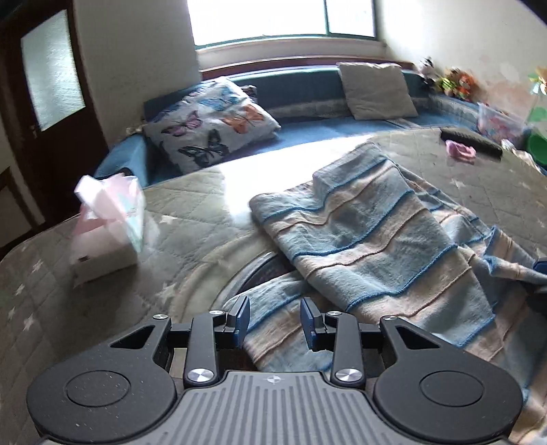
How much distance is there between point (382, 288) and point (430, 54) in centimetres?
270.7

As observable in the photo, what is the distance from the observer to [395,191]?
218mm

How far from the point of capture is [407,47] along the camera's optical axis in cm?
181.7

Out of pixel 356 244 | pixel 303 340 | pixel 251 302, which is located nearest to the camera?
pixel 303 340

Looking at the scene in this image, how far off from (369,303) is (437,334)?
0.06 metres

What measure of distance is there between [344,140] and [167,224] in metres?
0.34

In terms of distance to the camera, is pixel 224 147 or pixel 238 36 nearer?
pixel 224 147

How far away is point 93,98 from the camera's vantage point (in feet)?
3.98

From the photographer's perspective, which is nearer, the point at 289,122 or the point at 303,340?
the point at 303,340

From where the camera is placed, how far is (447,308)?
0.14 meters

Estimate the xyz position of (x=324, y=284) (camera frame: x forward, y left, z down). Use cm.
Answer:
(18.6, -3.6, 3.3)

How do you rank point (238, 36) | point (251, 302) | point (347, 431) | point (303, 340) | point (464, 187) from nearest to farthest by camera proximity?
1. point (347, 431)
2. point (303, 340)
3. point (251, 302)
4. point (464, 187)
5. point (238, 36)

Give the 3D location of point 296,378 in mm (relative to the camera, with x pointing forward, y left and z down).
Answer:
(60, -6, 37)

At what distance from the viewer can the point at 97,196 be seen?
21.1cm

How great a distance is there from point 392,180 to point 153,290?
254 mm

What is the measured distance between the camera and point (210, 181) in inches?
14.36

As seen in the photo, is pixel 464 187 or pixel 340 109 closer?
pixel 464 187

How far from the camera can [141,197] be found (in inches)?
12.42

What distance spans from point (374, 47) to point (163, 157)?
259.1 cm

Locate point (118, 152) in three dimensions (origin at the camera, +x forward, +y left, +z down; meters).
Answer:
(1.029, 0.783, -0.435)

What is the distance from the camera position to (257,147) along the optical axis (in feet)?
4.29

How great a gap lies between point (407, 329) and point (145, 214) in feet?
1.11

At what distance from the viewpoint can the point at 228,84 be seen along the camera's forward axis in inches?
51.66
